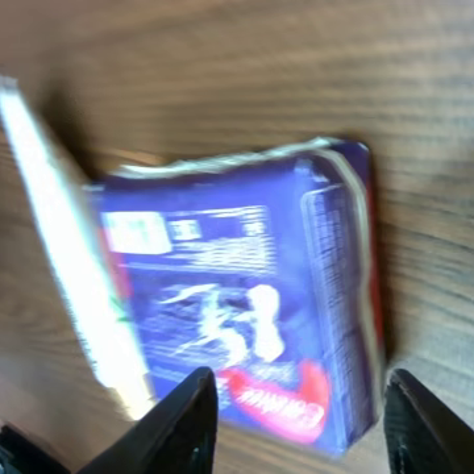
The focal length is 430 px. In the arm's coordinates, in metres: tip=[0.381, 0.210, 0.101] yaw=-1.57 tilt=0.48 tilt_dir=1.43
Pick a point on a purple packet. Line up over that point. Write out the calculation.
Purple packet: pixel (240, 232)
Spot straight below the gripper: (416, 234)
Offset right in the picture: about -0.053 m
Offset up in the picture: about 0.010 m
Picture right, in the arm's axes = (cos(yaw), sin(yaw)) = (cos(-1.57), sin(-1.57)) = (0.001, -1.000)
Picture up, in the arm's axes = (-sin(yaw), cos(yaw)) = (1.000, 0.001)
Move = offset right * picture right + offset up * picture up = -0.053 * (0.001, -1.000) + 0.010 * (1.000, 0.001) = (0.010, 0.053) m
Goal = tip + move = (0.381, 0.210) + (0.010, 0.053) = (0.391, 0.263) m
Distance to move = sqrt(0.010^2 + 0.053^2) = 0.054 m
Already lined up (within 0.02 m)? 0.054 >= 0.02, so no
